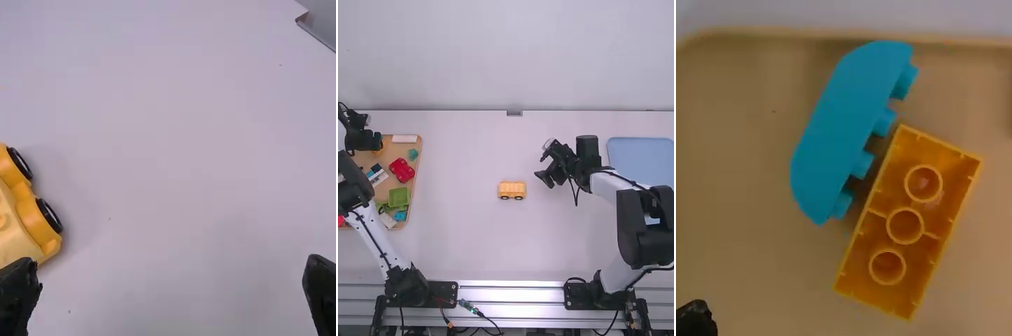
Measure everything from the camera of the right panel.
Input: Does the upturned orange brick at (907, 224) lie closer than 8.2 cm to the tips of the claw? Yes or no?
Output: Yes.
